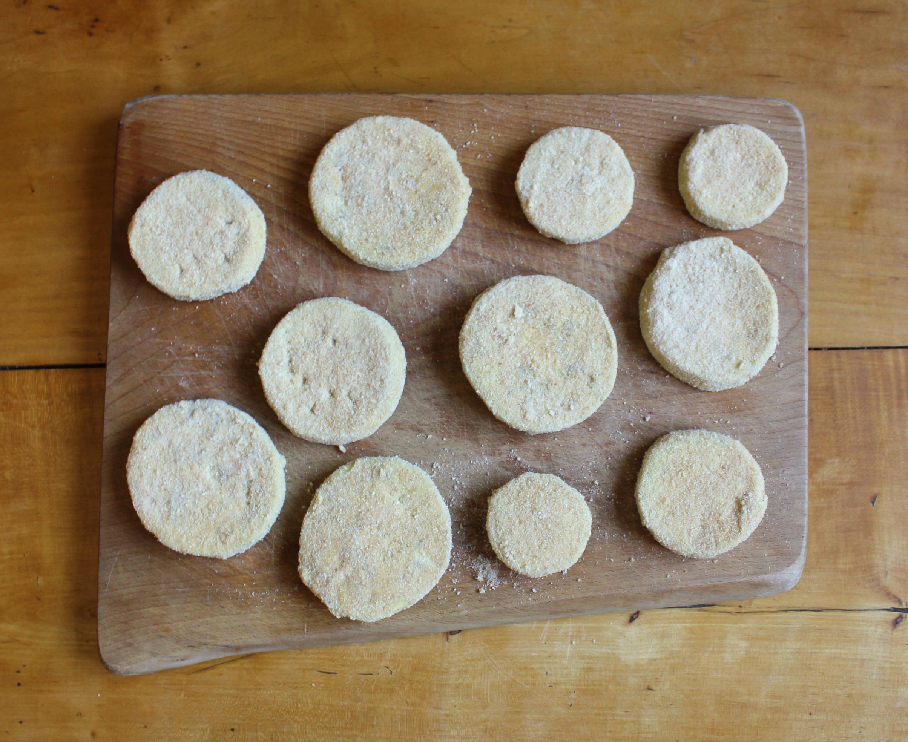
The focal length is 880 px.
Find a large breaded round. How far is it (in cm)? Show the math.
Location: (388, 192)
Opposite edges: (319, 156), (459, 229)
Size in the image = √((459 - 319)² + (229 - 156)²) = 158 px
Actual size ≈ 7.8 cm
Distance = focal length · actual size / size in the image = 880 · 7.8 / 158 = 43.4 cm
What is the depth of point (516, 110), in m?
0.449
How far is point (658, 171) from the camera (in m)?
0.454
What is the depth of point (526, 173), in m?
0.438
